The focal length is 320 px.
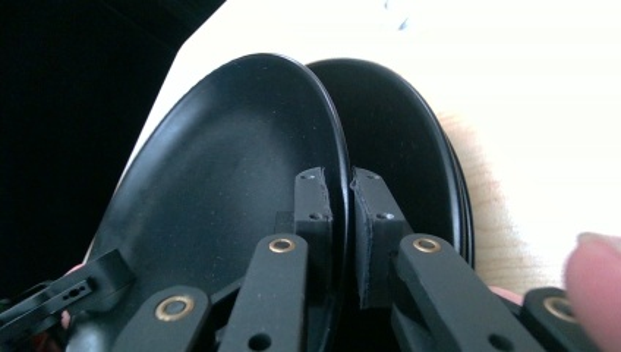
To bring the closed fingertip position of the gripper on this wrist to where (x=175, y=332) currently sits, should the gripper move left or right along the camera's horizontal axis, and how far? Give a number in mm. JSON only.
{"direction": "left", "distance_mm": 29}

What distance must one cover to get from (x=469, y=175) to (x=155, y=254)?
0.186 m

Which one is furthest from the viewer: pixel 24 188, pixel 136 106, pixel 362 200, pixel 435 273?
pixel 136 106

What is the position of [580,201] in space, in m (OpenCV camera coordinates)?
(0.087, 0.008, 0.101)

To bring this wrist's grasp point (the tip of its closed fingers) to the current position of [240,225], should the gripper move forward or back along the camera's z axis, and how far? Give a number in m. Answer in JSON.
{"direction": "forward", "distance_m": 0.061}

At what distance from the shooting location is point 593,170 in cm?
10.2

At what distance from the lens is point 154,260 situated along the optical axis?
0.658 feet

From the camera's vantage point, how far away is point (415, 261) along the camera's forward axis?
62 millimetres

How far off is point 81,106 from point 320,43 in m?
1.197

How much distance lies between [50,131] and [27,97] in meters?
0.118

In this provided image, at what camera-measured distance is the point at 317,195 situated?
8.7 centimetres

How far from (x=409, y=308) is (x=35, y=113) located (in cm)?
134.7

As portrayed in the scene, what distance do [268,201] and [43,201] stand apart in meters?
1.202

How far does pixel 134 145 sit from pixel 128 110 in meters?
0.142

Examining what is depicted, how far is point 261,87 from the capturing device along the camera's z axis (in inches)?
7.14

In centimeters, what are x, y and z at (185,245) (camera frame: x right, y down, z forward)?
(-7.5, 4.2, 19.2)

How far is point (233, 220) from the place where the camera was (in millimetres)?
178

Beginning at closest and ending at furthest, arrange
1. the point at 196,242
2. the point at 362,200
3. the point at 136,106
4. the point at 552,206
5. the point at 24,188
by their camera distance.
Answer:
1. the point at 362,200
2. the point at 552,206
3. the point at 196,242
4. the point at 24,188
5. the point at 136,106

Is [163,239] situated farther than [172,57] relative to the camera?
No

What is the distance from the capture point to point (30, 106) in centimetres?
102.1

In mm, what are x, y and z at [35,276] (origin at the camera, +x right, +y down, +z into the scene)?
(-866, 319, 1001)

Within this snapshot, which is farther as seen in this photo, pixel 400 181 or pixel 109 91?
pixel 109 91

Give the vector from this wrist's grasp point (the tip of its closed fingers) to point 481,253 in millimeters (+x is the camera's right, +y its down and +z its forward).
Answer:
(53, 21, 2)

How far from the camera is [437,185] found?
0.092 m

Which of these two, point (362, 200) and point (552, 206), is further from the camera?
point (552, 206)

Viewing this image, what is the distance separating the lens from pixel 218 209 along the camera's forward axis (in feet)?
0.620

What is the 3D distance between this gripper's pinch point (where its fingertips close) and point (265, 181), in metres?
0.069
